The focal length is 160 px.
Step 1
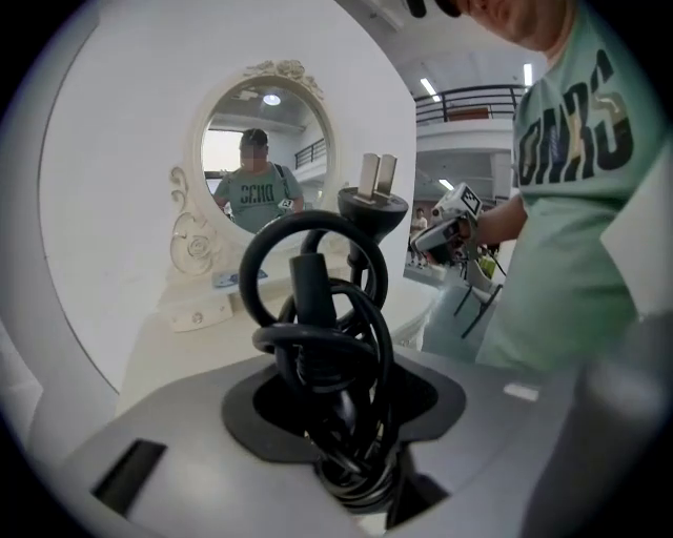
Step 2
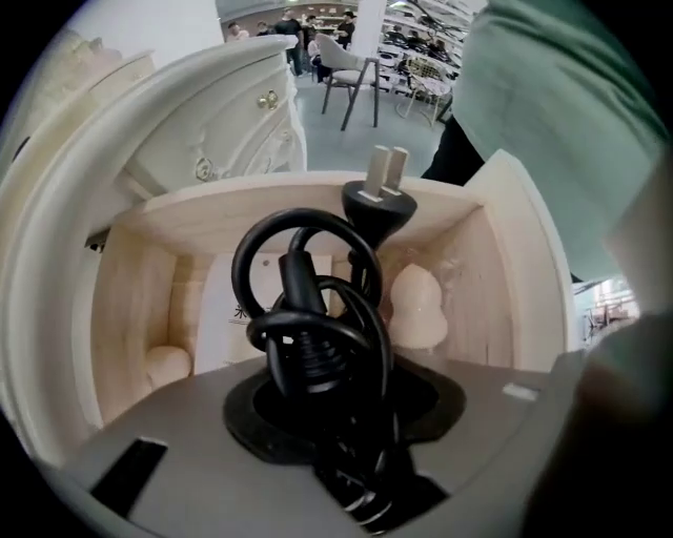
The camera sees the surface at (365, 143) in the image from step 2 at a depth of 1082 mm.
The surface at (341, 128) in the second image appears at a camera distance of 1151 mm.
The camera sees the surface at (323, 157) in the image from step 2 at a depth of 1007 mm.
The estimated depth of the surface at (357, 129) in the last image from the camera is 1152 mm.
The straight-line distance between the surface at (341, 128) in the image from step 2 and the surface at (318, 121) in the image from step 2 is 275 mm.
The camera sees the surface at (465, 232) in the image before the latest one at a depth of 271 mm.
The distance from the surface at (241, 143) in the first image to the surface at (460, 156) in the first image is 3655 mm.
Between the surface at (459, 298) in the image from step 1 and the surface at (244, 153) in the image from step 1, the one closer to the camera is the surface at (244, 153) in the image from step 1.
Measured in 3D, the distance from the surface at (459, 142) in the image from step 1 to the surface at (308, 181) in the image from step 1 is 3115 mm.
